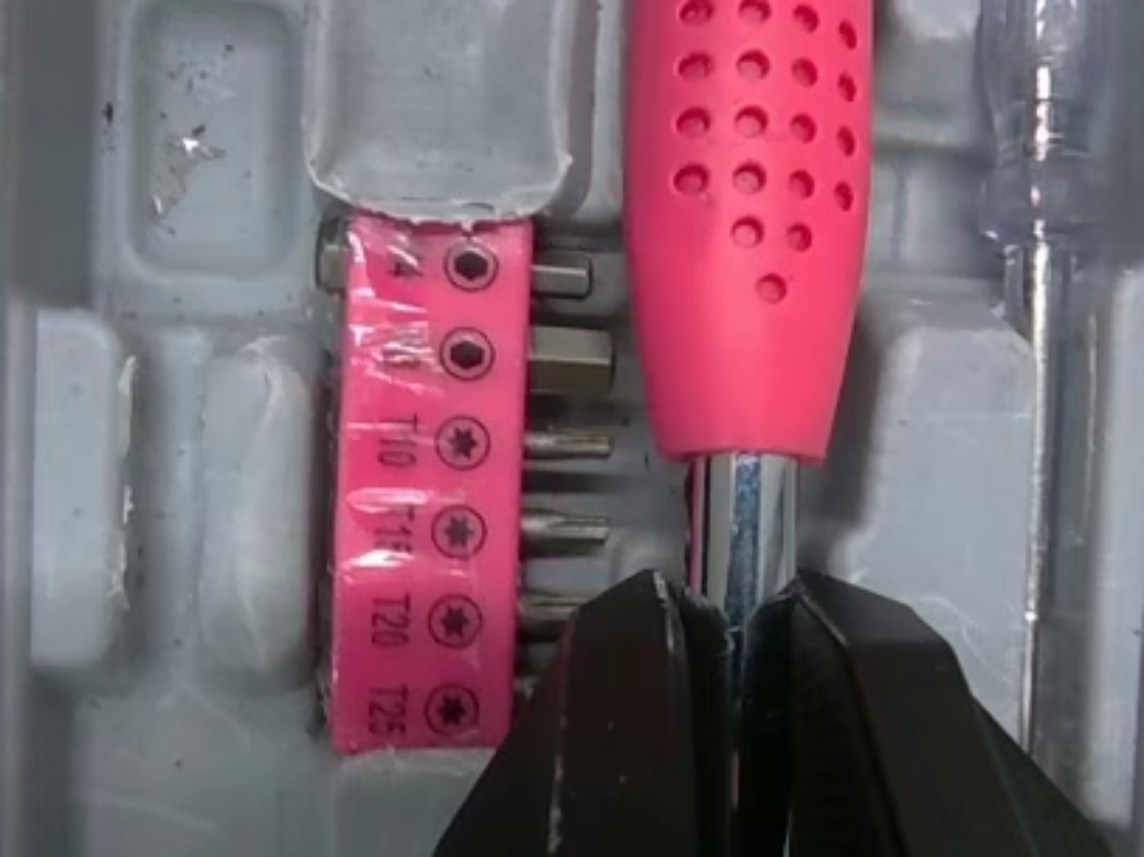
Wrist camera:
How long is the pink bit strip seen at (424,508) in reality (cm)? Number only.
4.5
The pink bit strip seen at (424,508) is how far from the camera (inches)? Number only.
3.7
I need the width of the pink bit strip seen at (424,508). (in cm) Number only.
1.6
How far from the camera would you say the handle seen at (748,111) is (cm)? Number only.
9.3
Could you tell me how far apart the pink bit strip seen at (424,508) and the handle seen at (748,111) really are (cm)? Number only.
4.4
